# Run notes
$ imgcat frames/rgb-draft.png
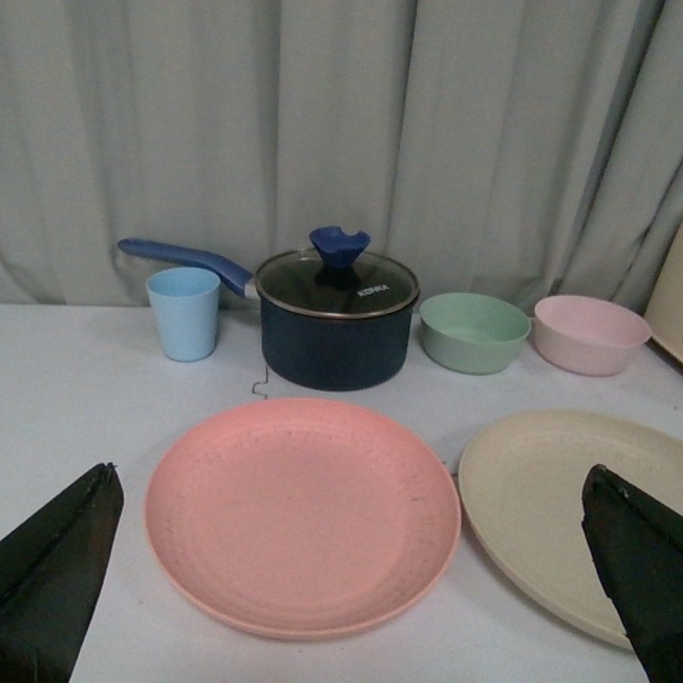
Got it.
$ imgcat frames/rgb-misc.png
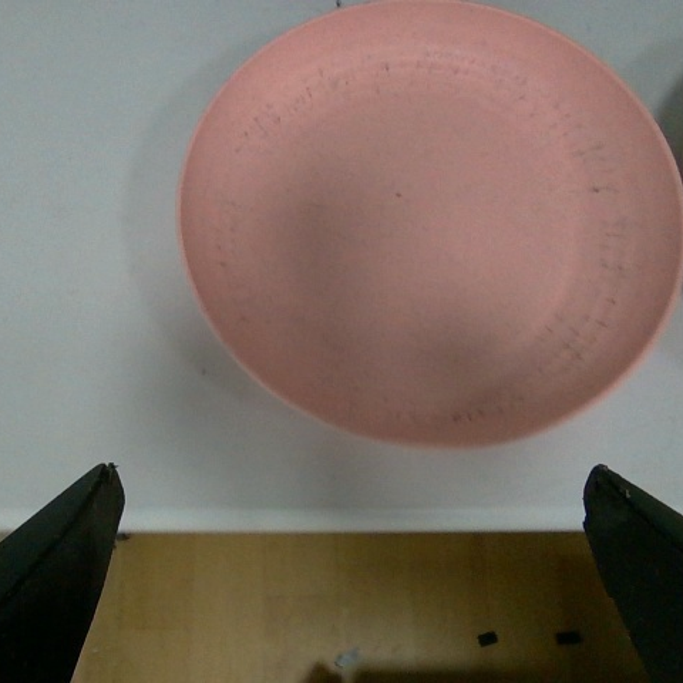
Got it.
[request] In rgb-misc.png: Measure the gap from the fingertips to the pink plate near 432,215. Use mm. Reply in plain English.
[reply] That's about 207 millimeters.
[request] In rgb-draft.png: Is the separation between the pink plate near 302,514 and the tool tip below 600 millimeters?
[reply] Yes
